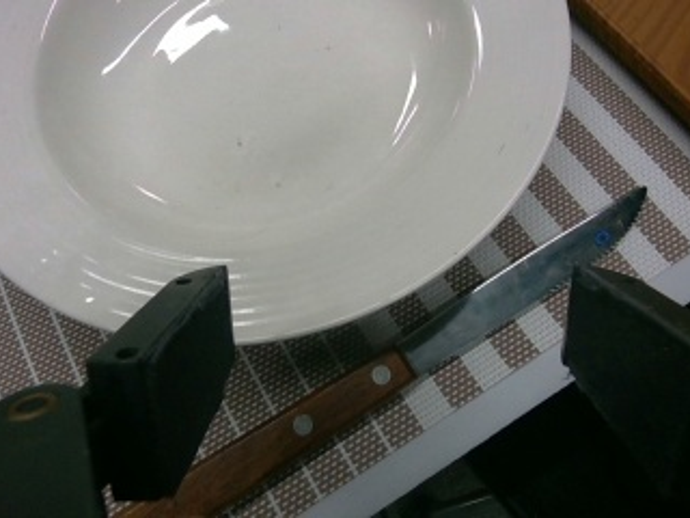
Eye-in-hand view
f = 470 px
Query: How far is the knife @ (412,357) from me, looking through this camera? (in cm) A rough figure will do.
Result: Somewhere near 15 centimetres.
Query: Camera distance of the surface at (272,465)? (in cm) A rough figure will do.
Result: It's 13 centimetres away.
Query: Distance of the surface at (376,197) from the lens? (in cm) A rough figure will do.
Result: Somewhere near 15 centimetres.
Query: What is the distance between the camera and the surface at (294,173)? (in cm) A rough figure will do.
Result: Close to 17 centimetres.
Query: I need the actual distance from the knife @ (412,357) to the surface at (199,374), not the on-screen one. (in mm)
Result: Somewhere around 82 millimetres.
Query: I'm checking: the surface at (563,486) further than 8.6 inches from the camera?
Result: no
